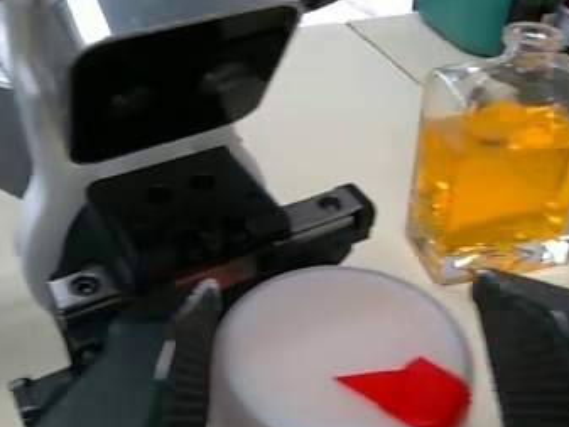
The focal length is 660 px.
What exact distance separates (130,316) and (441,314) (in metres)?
0.05

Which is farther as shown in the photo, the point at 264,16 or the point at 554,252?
the point at 554,252

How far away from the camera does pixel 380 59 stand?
2.092 feet

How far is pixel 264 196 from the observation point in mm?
149

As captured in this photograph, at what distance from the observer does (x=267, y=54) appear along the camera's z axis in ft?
0.41

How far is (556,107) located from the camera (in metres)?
0.35

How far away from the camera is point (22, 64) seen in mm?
119

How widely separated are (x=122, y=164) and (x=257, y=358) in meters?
0.06

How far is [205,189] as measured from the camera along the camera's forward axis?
149mm

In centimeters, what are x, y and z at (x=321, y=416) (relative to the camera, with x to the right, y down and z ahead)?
(0.5, 2.7, 8.8)

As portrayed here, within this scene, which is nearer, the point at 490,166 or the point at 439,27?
the point at 490,166

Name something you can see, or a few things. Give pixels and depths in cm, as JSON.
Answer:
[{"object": "cap", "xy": [335, 394], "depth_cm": 9.1}]

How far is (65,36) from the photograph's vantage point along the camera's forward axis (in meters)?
0.10

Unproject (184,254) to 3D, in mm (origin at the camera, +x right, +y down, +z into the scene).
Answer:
(-20, 8, 134)

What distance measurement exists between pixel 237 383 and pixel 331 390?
1.3cm

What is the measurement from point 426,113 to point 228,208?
24.7 cm

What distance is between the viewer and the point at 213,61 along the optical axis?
0.12 meters

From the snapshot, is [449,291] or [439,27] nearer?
[449,291]
